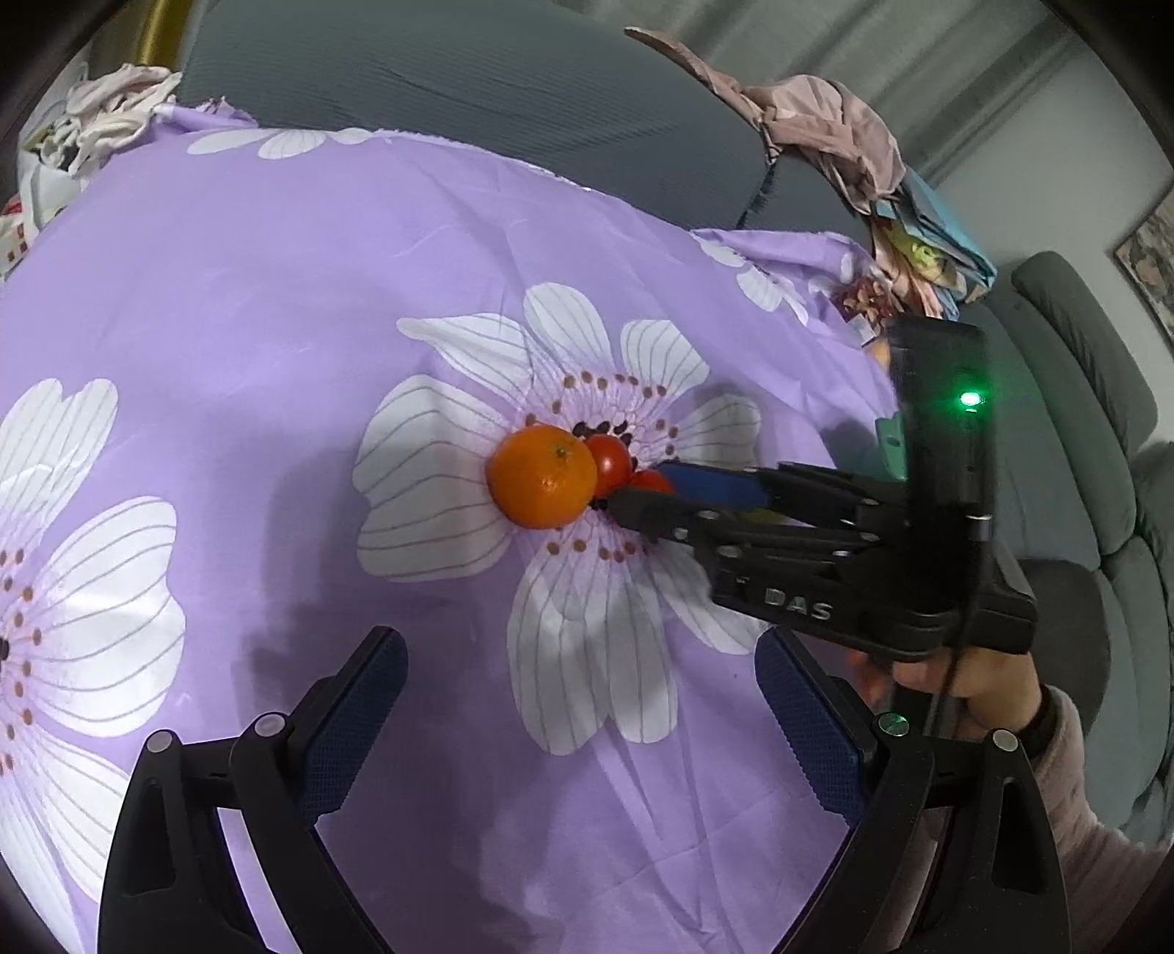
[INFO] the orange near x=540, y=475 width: 0.04 m.
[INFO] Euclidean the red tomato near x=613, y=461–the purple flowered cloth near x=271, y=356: 0.16 m.
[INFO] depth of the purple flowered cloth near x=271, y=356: 0.15 m.
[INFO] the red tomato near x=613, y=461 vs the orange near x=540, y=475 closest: The orange.
